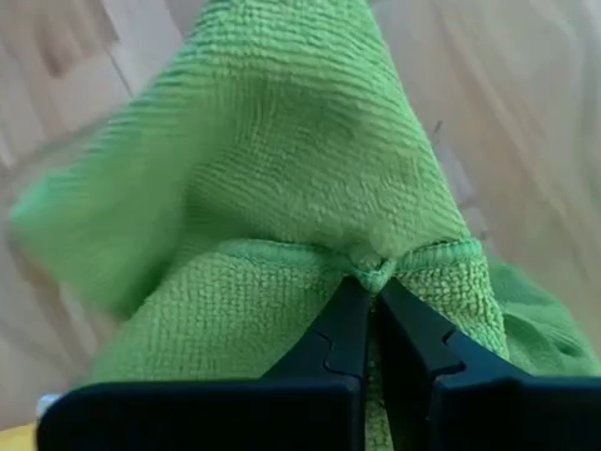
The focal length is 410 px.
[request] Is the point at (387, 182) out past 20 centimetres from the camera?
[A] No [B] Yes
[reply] [A]
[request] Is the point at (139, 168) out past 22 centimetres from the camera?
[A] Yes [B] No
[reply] [B]
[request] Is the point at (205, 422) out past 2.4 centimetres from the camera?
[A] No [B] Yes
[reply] [B]
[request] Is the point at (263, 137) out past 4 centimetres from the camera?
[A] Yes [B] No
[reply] [A]
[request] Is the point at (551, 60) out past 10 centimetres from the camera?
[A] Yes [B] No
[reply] [A]
